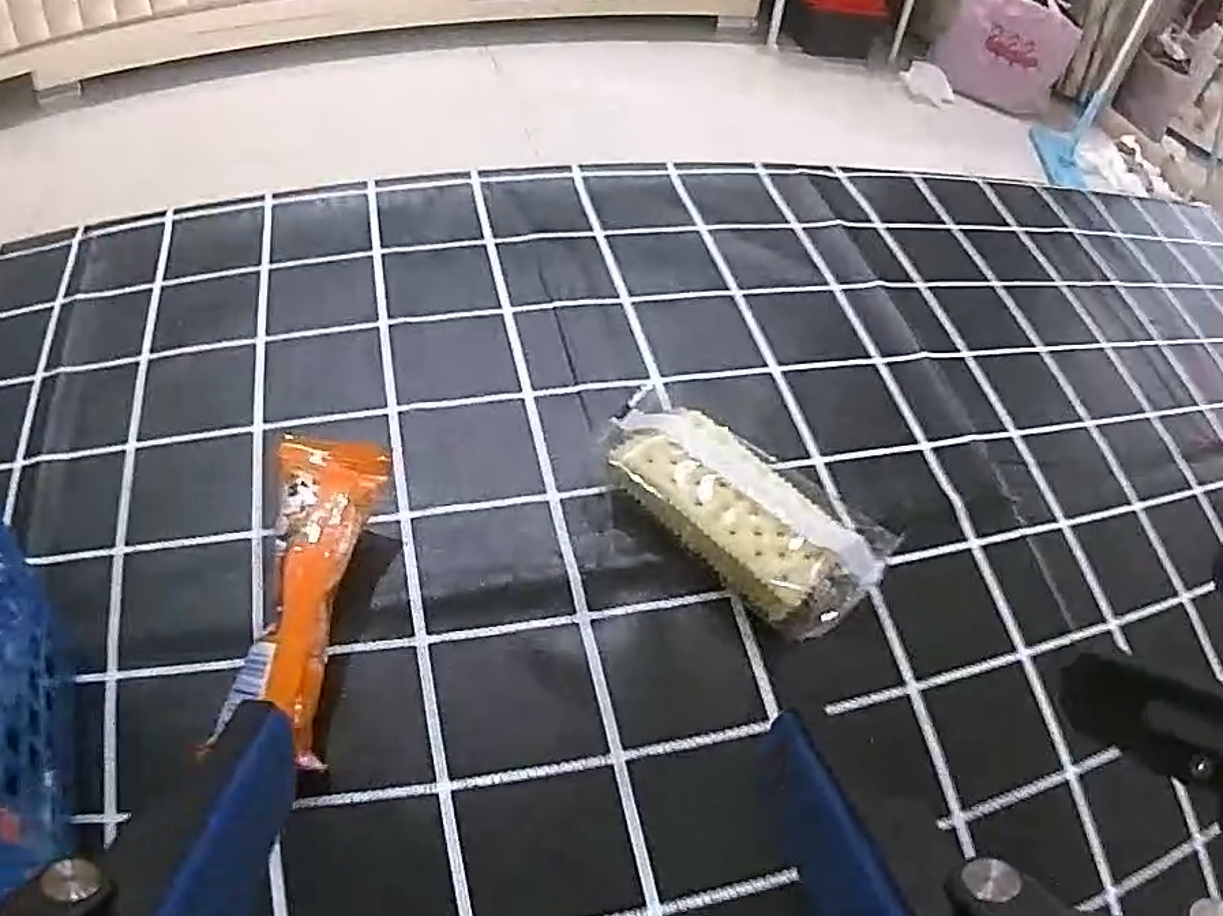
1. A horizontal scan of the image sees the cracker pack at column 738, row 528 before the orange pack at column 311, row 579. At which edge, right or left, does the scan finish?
Left
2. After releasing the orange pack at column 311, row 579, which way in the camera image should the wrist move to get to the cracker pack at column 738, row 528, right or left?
Right
